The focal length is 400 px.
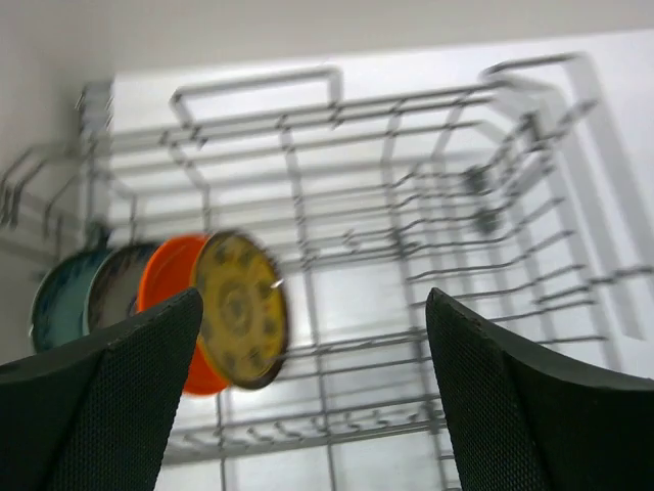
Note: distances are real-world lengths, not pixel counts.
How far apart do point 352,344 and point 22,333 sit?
321 mm

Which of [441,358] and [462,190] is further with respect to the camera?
[462,190]

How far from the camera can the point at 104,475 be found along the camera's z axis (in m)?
0.086

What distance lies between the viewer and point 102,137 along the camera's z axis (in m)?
0.515

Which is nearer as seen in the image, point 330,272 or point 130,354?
point 130,354

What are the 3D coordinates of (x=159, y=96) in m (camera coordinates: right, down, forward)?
(-0.226, -0.206, 0.538)

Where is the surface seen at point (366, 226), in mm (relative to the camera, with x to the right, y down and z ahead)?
(48, -28, 494)

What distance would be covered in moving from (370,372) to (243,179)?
0.917ft

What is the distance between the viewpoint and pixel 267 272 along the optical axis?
1.444 feet

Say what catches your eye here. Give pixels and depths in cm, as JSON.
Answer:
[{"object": "yellow plate", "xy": [240, 307], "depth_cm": 39.0}, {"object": "orange plate", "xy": [166, 280], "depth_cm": 35.4}]

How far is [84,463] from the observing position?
0.258 ft

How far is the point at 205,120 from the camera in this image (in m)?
0.529

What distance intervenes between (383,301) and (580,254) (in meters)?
0.255

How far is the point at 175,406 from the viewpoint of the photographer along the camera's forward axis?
12.6 cm

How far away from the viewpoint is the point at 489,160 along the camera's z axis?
20.69 inches

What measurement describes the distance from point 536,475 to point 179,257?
13.57 inches

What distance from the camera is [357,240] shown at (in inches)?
19.24

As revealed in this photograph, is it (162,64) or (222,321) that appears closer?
(222,321)
